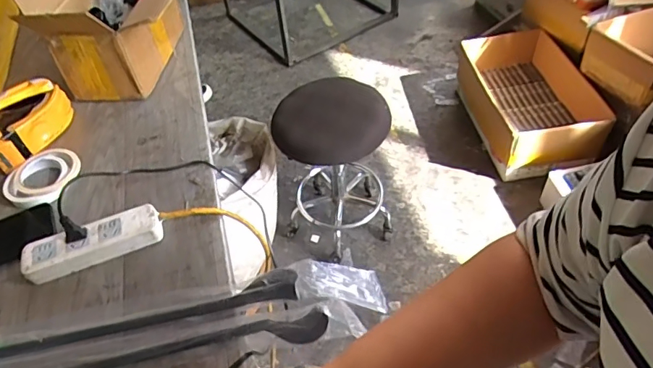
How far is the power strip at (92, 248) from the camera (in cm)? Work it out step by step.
Opposite edges: (20, 269), (161, 220)
True span ≈ 19.6 cm
Span in pixels = sqrt((161 - 20)^2 + (269 - 220)^2) = 149 px
Focal length ≈ 460 px
Distance = focal length * true span / span in pixels = 460 * 19.6 / 149 = 60.5 cm
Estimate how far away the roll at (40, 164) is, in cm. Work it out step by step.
Opposite edges: (11, 202), (76, 153)
True span ≈ 12.4 cm
Span in pixels = sqrt((76 - 11)^2 + (202 - 153)^2) = 81 px
Distance = focal length * true span / span in pixels = 460 * 12.4 / 81 = 70.4 cm
